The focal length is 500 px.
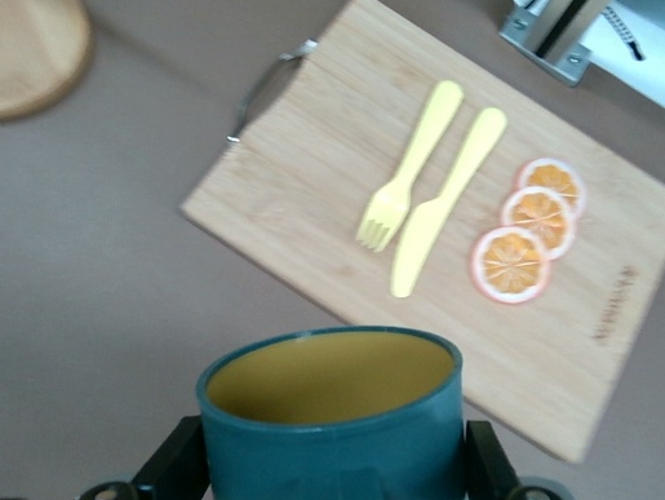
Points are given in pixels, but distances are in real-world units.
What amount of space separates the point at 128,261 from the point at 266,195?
0.106 metres

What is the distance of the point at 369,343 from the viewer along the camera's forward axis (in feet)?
0.566

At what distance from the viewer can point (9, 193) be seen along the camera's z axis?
365mm

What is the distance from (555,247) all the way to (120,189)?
32.4 centimetres

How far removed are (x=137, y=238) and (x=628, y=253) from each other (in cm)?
37.0

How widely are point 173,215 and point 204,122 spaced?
7.8cm

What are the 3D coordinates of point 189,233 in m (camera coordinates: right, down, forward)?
(-0.102, -0.012, 0.368)

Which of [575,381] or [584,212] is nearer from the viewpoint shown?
[575,381]

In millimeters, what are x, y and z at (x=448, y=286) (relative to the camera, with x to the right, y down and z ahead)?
(84, 26, 356)

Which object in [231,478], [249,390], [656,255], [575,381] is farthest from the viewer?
[656,255]

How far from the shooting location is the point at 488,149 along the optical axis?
0.386 meters

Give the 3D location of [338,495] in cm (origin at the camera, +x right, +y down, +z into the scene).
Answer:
(0.2, 5.5, 11.0)

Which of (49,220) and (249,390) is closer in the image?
(249,390)

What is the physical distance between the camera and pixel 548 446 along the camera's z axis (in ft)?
1.092

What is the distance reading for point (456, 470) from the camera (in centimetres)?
13.1

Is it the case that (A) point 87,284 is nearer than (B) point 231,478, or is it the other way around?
(B) point 231,478

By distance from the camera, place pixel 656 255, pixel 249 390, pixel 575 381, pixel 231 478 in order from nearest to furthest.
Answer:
pixel 231 478 < pixel 249 390 < pixel 575 381 < pixel 656 255

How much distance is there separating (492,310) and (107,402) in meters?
0.268

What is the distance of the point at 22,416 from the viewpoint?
32.5 cm

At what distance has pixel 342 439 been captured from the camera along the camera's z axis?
0.363 feet

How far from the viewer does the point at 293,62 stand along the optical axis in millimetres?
410

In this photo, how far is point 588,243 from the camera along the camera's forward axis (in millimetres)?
376

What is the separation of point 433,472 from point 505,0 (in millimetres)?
454
